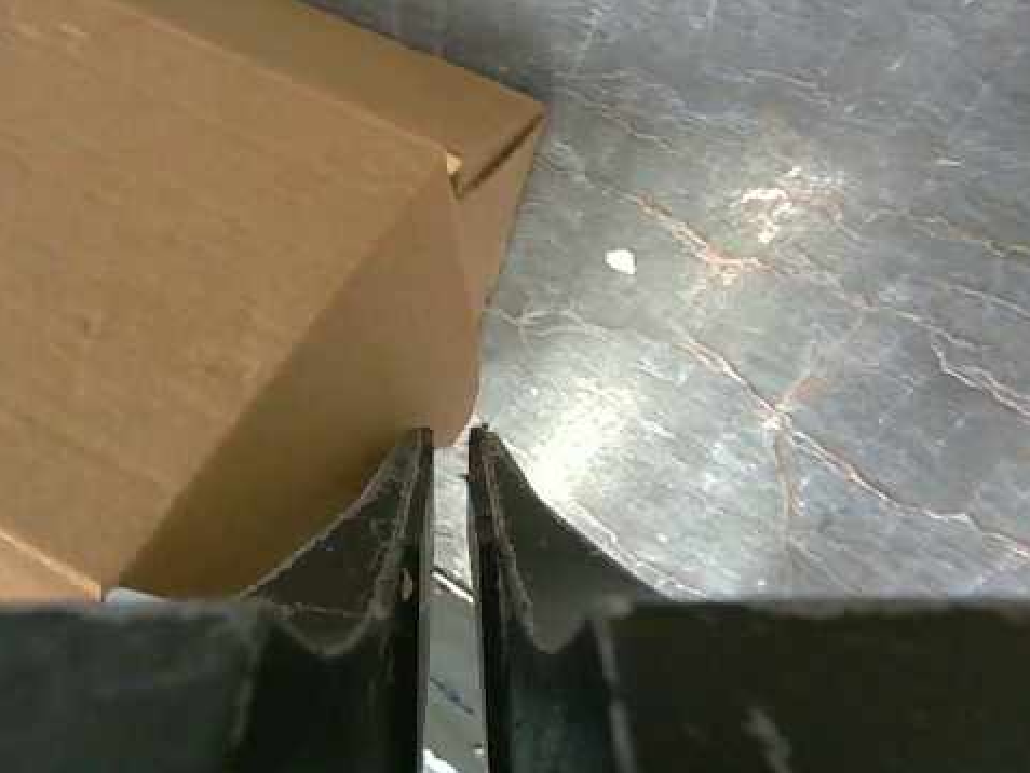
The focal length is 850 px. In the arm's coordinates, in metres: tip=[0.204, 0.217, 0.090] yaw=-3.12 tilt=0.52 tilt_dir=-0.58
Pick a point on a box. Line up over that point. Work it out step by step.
Box: pixel (141, 236)
Spot straight below the gripper: (586, 253)
Offset right in the image ~ -0.049 m
Offset up in the image ~ 0.037 m
Image right, in the arm's axes = (cos(yaw), sin(yaw)) = (cos(-3.12), sin(-3.12)) = (-1.000, -0.022)
Image up, in the arm's axes = (-sin(yaw), cos(yaw)) = (0.022, -1.000)
Move = offset right * image right + offset up * image up = -0.049 * (-1.000, -0.022) + 0.037 * (0.022, -1.000) = (0.050, -0.036) m
Goal = tip + move = (0.204, 0.217) + (0.050, -0.036) = (0.254, 0.181) m
Distance to move = sqrt(0.050**2 + (-0.036)**2) = 0.062 m
Lined up already (within 0.02 m)? 0.062 >= 0.02, so no
